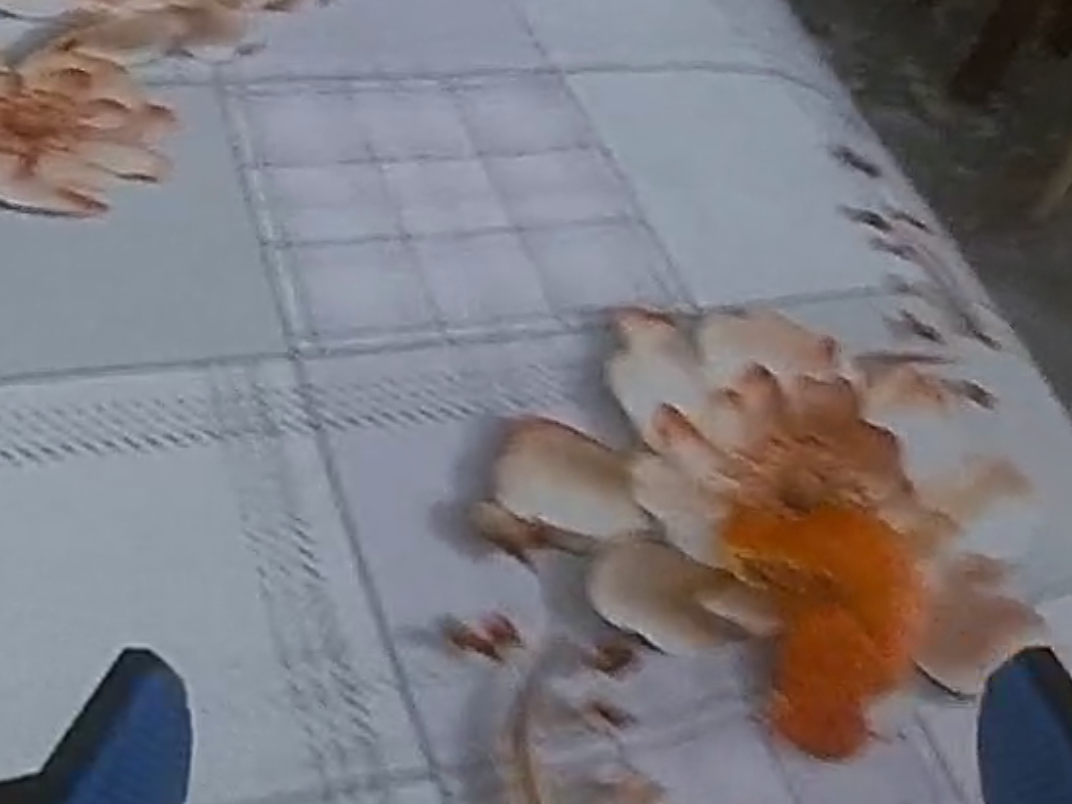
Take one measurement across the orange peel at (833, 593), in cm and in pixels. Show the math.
Real size ≈ 4.8 cm
Edges: (808, 504), (871, 724)
Size in pixels = sqrt((871 - 808)^2 + (724 - 504)^2) = 229 px
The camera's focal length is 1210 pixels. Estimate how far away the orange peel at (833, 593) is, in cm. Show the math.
Depth = focal length * real size / size in pixels = 1210 * 4.8 / 229 = 25.4 cm
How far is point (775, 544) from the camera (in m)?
0.25
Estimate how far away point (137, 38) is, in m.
0.31
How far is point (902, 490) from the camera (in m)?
0.28
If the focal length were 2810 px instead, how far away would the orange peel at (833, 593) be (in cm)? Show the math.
Depth = focal length * real size / size in pixels = 2810 * 4.8 / 229 = 58.9 cm
